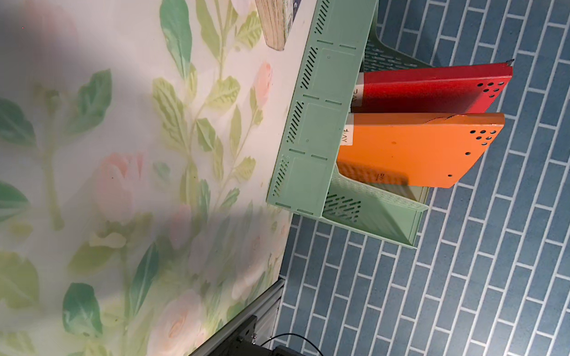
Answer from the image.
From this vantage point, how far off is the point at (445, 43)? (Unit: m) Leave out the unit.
0.673

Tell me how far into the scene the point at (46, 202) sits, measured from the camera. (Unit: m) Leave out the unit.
0.165

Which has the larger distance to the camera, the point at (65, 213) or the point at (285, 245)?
point at (285, 245)

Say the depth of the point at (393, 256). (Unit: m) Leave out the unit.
0.667

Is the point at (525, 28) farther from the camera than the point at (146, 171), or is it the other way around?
point at (525, 28)

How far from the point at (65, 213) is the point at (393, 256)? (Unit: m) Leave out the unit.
0.633

